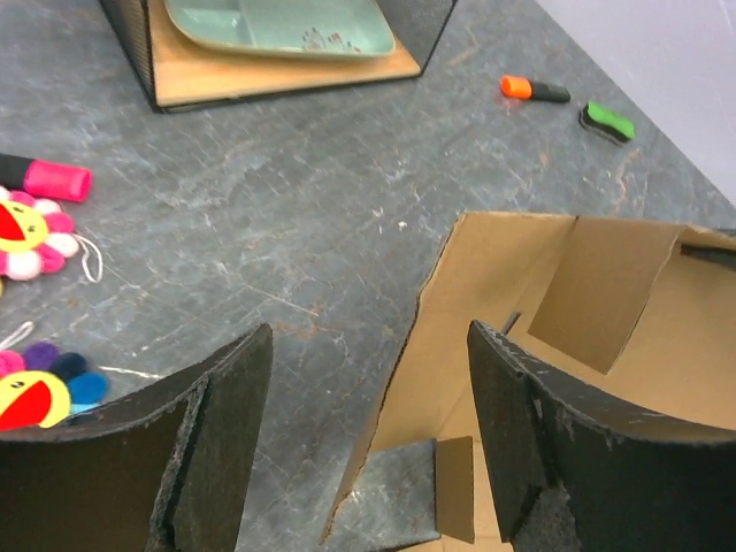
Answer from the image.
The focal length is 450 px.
### how far from the box at (614,301) are the gripper tips right now
Answer in m.
Approximately 0.097 meters.

### Which direction, left or right, aligns the end effector with the teal dish at (330,29)?
Left.

### How far forward along the approach axis does the teal dish at (330,29) sit relative to the gripper's fingertips in m?
Approximately 0.421 meters.

